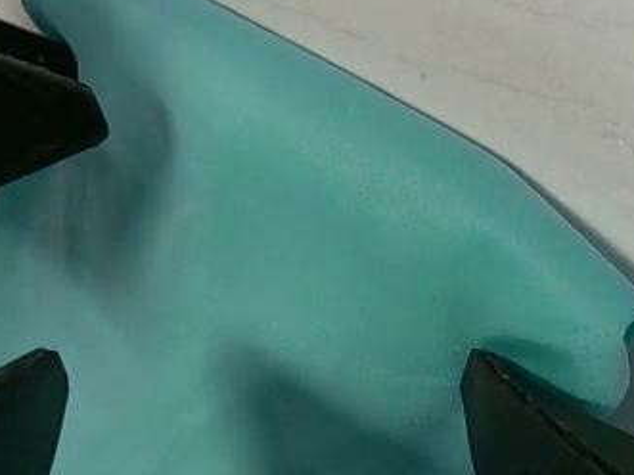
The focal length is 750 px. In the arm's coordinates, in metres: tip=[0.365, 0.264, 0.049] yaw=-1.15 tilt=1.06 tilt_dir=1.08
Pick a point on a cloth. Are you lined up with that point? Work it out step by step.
Cloth: pixel (263, 280)
Going straight down, the gripper lands at: (352, 353)
Gap right in the image ≈ -0.029 m
Gap up in the image ≈ 0.013 m
Image right, in the arm's axes = (cos(yaw), sin(yaw)) = (cos(-1.15), sin(-1.15)) = (0.408, -0.913)
Image up, in the arm's axes = (-sin(yaw), cos(yaw)) = (0.913, 0.408)
Move = gap right * image right + gap up * image up = -0.029 * (0.408, -0.913) + 0.013 * (0.913, 0.408) = (0.000, 0.032) m
Target = tip + move = (0.365, 0.264) + (0.000, 0.032) = (0.365, 0.296) m
Length of the move = sqrt(0.000^2 + 0.032^2) = 0.032 m
Lined up (within 0.02 m)? 0.032 >= 0.02, so no
